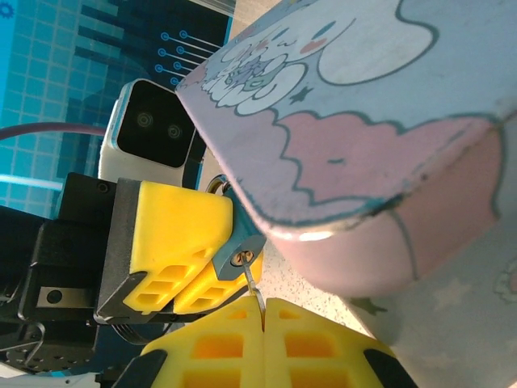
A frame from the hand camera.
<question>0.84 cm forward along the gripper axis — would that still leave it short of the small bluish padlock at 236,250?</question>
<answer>yes</answer>
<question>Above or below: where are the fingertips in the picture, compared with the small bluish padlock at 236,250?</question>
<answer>below</answer>
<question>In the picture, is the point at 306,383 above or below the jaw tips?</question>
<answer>below</answer>
